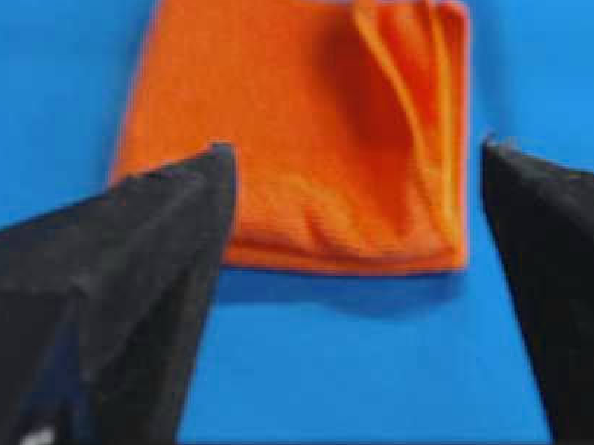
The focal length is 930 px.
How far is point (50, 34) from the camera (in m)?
0.448
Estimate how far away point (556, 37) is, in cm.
44.0
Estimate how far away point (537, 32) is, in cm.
44.3
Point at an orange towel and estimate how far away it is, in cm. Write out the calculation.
Location: (301, 115)
Opposite edges: (126, 108), (468, 132)
Size in the image = sqrt((468 - 126)^2 + (132 - 108)^2) = 343 px
Actual size ≈ 15.0 cm
Distance = focal length * actual size / size in the image = 930 * 15.0 / 343 = 40.7 cm
